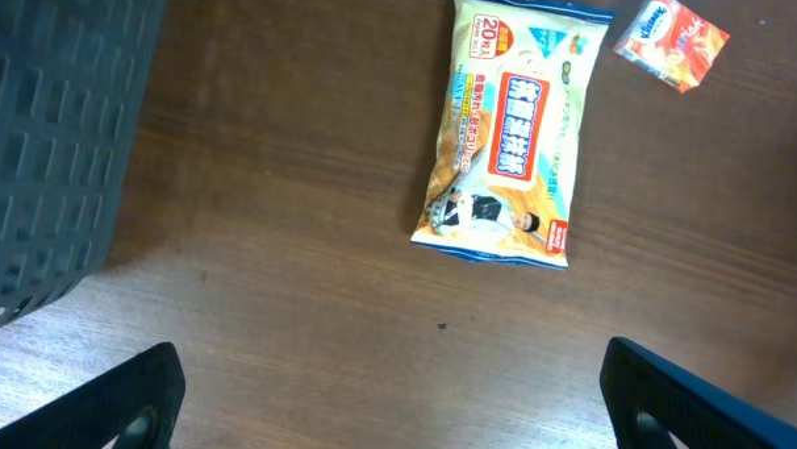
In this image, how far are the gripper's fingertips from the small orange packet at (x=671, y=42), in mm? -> About 395 mm straight-line.
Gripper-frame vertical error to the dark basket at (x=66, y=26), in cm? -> The up/down offset of the dark basket at (x=66, y=26) from the tool axis, in the gripper frame, is 6.1 cm up.
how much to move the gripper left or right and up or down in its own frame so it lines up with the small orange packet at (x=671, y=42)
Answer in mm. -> Move 234 mm to the right and 44 mm up.
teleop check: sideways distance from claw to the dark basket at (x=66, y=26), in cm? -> It comes to 19.1 cm to the left.
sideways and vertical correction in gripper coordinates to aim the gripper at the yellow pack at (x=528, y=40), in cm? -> To center the yellow pack at (x=528, y=40) on the tool axis, the gripper moves 10.9 cm to the right and 4.6 cm up.
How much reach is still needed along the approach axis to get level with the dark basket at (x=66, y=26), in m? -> 0.196 m ahead.
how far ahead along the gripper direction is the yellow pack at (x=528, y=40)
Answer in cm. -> I'd say 30.8 cm.
